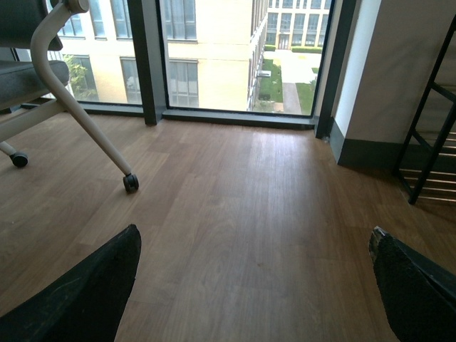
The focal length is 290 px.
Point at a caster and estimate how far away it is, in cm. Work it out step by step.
Pixel: (130, 179)
Edges: (128, 175), (134, 192)
Span in pixels = √((134 − 128)² + (192 − 175)²) = 18 px
Real span ≈ 5.8 cm
Distance = focal length × real span / span in pixels = 290 × 5.8 / 18 = 93.4 cm
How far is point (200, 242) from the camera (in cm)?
74.5
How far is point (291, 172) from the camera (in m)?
1.042
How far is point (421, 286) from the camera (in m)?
0.074
